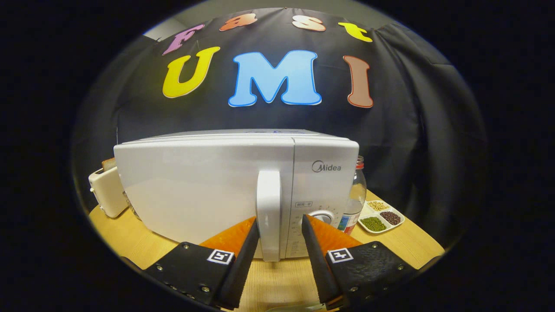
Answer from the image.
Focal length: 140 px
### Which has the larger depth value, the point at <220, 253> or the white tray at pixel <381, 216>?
It's the white tray at pixel <381, 216>.

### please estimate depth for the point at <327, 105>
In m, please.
Around 0.491 meters.

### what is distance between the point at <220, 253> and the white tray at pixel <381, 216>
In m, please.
They're about 0.398 meters apart.

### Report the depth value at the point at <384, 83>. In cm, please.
Looks like 45.5 centimeters.

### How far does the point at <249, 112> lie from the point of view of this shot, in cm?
Around 48.9 centimeters.

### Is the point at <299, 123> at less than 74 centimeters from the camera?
yes

